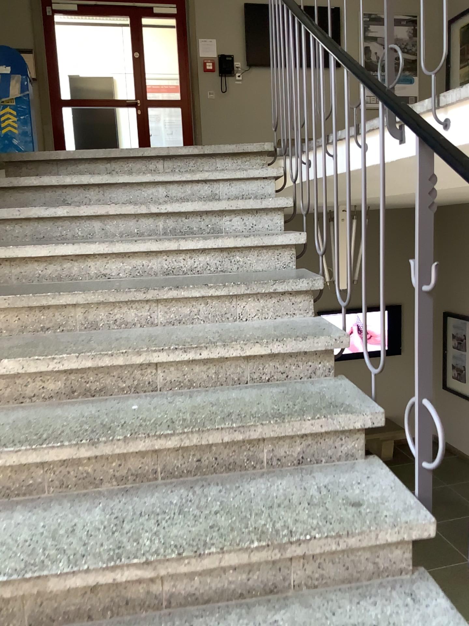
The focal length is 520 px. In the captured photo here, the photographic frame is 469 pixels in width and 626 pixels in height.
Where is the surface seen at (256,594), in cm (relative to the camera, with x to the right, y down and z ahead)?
(5, 68, 124)

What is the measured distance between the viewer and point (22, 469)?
4.59ft

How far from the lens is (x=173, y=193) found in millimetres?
2742

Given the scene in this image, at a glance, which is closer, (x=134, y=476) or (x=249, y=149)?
(x=134, y=476)

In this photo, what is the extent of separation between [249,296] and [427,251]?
2.88 ft

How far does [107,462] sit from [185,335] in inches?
19.9

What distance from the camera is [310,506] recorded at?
1.32 m

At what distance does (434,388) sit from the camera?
140 centimetres

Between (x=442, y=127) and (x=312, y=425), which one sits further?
(x=442, y=127)

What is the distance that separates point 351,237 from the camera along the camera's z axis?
177 cm

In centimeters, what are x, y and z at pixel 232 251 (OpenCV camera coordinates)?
(-1, -24, 228)

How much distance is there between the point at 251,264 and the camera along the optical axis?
2223mm

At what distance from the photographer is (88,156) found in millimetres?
3137

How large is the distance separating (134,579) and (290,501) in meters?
0.43

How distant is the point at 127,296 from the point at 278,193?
1.09 metres

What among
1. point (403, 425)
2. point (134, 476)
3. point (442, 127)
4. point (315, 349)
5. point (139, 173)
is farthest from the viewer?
point (139, 173)

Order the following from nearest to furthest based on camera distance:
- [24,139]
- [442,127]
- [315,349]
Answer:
1. [315,349]
2. [442,127]
3. [24,139]

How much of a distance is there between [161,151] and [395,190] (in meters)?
1.36

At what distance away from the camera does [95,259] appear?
2.27m

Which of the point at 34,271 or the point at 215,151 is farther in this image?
the point at 215,151

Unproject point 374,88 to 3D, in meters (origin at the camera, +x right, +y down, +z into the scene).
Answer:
(0.43, -0.66, 1.59)

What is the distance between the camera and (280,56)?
9.12 ft

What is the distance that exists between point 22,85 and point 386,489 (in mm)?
4559
